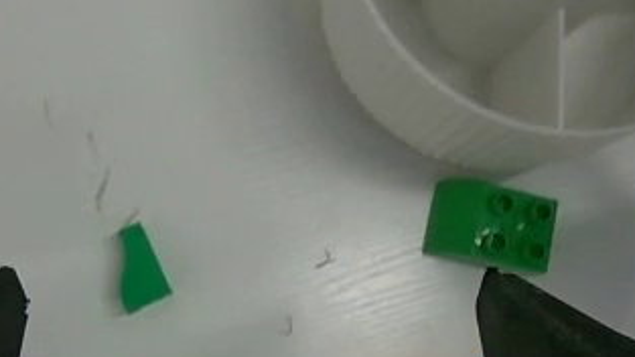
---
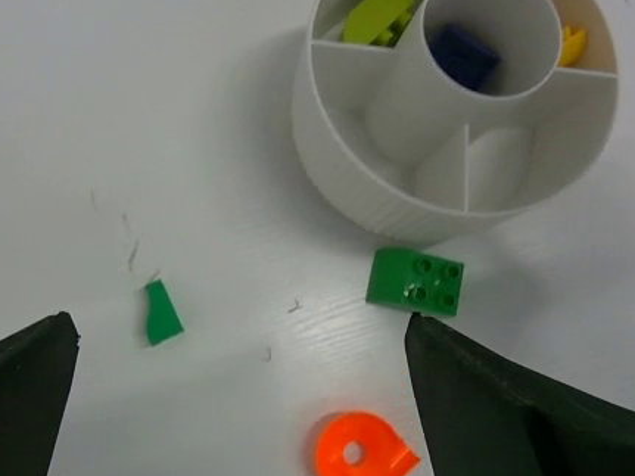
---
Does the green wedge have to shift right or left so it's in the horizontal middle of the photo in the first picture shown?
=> right
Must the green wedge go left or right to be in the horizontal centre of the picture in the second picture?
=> right
